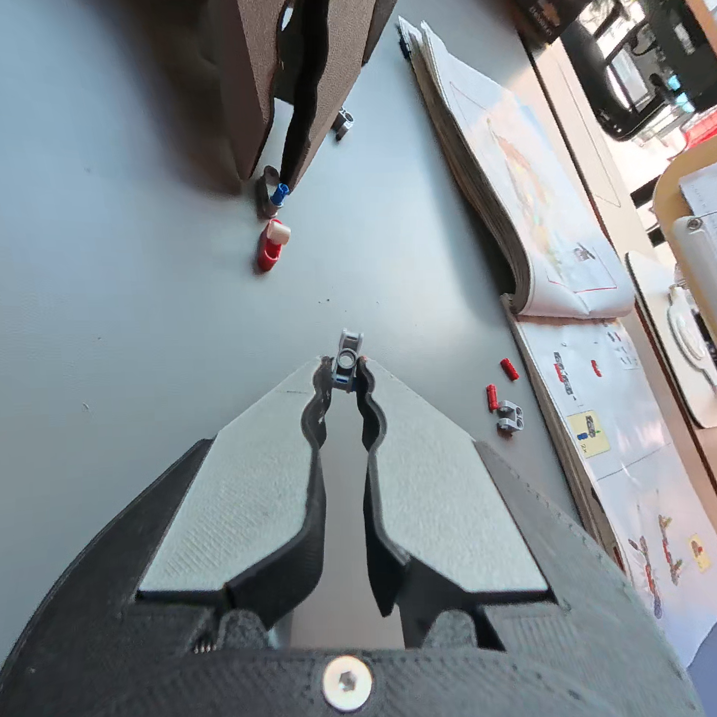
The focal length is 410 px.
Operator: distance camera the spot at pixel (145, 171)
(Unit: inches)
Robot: 6.8 in
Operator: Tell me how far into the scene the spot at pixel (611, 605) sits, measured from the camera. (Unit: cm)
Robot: 6.0 cm
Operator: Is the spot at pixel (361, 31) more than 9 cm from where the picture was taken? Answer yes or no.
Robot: yes
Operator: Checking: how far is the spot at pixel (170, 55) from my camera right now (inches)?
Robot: 8.1 in
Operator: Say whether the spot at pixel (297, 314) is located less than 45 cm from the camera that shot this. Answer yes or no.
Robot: yes
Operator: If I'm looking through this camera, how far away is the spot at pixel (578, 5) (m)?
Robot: 0.618 m
